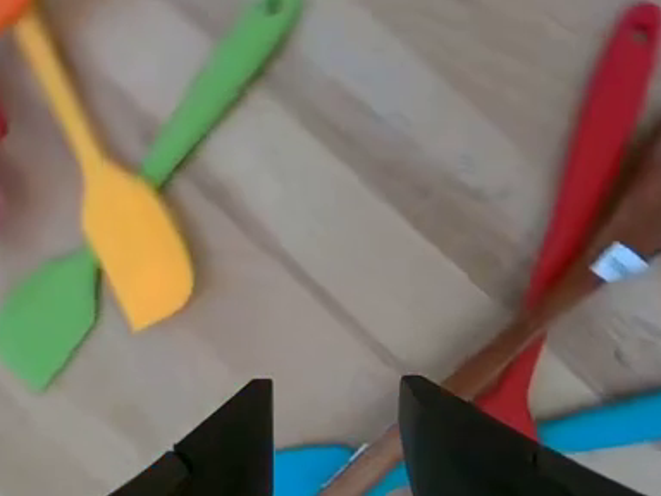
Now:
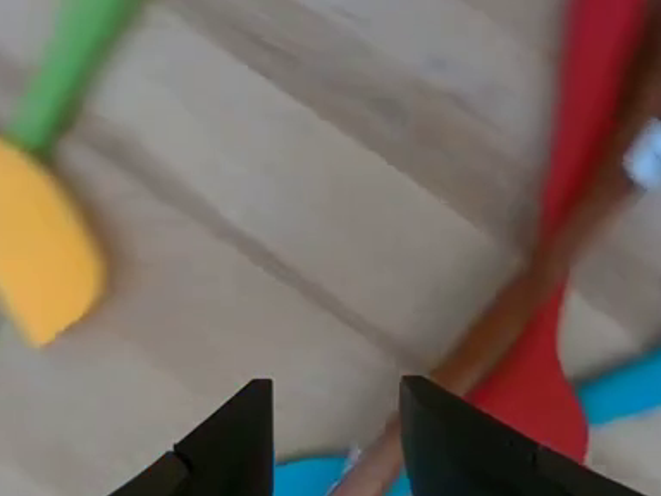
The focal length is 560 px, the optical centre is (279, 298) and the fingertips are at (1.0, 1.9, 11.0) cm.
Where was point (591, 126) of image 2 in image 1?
[573, 231]
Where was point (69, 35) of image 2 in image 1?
[195, 111]
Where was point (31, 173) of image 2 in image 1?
[151, 202]
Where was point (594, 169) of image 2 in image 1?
[575, 258]
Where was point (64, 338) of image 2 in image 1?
[153, 329]
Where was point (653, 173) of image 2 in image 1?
[612, 273]
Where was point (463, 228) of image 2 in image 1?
[471, 289]
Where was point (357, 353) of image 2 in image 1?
[374, 372]
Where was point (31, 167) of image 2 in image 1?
[152, 198]
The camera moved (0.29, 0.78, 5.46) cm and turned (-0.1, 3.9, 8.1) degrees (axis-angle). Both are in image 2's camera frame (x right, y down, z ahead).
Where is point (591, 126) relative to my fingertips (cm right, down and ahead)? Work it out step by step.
Match in image 1: (573, 231)
Lens distortion: small
Without the rotation = (573, 231) rotated by (0.1, -3.9, -8.1) degrees = (514, 195)
Disparity in x = 514 − 591 = -77 px
Pixels from centre = 514 − 279 = 235 px
Depth = (focal length × move right − pixels from centre × move ahead) ÷ disparity = (560 × 0.29 − 235 × 5.46) ÷ (-77) = (162.4 − 1283.1) ÷ (-77) = -1120.7 ÷ (-77) = 14.6 cm
Right of the camera = (x − centre x) × depth ÷ focal length = (591 − 279) × 14.6 ÷ 560 = 8.1 cm
Down from the camera = (y − centre y) × depth ÷ focal length = (126 − 298) × 14.6 ÷ 560 = -4.5 cm
From the fingertips = (right, down, depth) − fingertips = (8.1, -4.5, 14.6) − (1.0, 1.9, 11.0) = (7.1, -6.4, 3.6) cm
Between the fingers? no
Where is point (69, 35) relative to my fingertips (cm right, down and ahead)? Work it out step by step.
Match in image 1: (195, 111)
Lens distortion: small
Without the rotation = (195, 111) rotated by (0.1, -3.9, -8.1) degrees = (129, 124)
Disparity in y = 124 − 35 = 89 px
Pixels from centre = 124 − 298 = -174 px
Depth = (focal length × move down − pixels from centre × move ahead) ÷ disparity = (560 × 0.78 − (-174) × 5.46) ÷ 89 = (436.8 − (-950.04)) ÷ 89 = 1386.84 ÷ 89 = 15.6 cm
Right of the camera = (x − centre x) × depth ÷ focal length = (69 − 279) × 15.6 ÷ 560 = -5.8 cm
Down from the camera = (y − centre y) × depth ÷ focal length = (35 − 298) × 15.6 ÷ 560 = -7.3 cm
From the fingertips = (right, down, depth) − fingertips = (-5.8, -7.3, 15.6) − (1.0, 1.9, 11.0) = (-6.8, -9.2, 4.6) cm
Between the fingers? no
